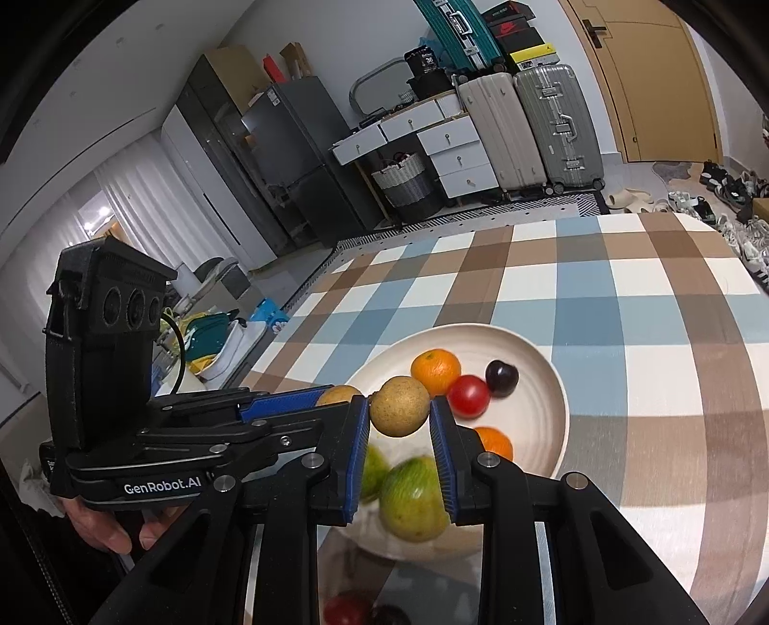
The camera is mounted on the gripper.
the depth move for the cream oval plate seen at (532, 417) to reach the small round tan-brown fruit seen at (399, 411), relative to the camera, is closer
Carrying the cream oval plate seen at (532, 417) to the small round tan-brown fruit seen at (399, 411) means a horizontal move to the left in the frame.
